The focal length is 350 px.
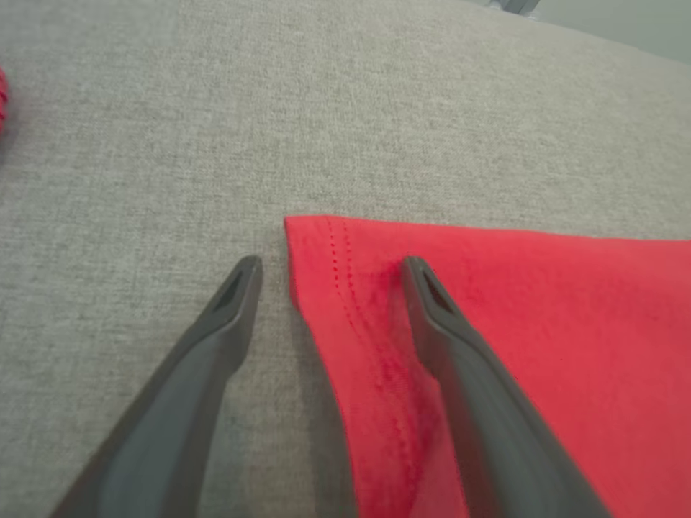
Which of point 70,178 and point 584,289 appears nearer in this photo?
point 70,178

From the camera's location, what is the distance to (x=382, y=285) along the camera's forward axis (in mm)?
113

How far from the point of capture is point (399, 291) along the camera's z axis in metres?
0.115

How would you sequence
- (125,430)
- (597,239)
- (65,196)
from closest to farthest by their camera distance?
(125,430)
(65,196)
(597,239)

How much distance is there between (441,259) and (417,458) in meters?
0.061

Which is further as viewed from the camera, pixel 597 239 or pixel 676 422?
pixel 597 239

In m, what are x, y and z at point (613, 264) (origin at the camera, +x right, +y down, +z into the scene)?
(0.100, 0.002, 0.138)

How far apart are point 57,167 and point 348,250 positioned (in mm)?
97

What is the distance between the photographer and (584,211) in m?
0.152

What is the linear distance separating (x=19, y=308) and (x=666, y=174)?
0.272 m

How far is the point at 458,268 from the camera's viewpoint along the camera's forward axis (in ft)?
0.401

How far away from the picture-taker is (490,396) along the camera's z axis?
0.069 meters

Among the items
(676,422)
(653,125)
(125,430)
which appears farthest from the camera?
(653,125)

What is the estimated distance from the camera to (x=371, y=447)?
9.3 cm

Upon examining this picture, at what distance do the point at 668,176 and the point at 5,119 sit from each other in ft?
0.941

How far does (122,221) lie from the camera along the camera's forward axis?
0.330ft

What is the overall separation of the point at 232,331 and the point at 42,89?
119mm

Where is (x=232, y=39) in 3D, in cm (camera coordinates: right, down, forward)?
(-4.9, -9.6, 14.5)

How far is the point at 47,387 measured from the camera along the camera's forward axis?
8.0 centimetres

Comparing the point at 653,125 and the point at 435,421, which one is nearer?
the point at 435,421

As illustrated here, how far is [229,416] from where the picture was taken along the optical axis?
3.49 inches

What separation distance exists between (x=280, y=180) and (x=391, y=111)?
6.2 cm

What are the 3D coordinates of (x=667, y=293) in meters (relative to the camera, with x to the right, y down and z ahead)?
(0.121, 0.013, 0.138)
